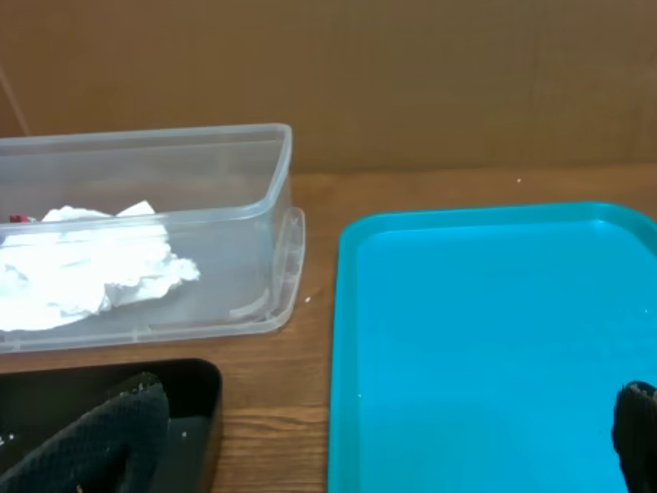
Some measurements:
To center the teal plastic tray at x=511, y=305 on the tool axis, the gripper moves 94 millimetres right and 142 millimetres down.
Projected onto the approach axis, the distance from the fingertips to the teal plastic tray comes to 238 millimetres.
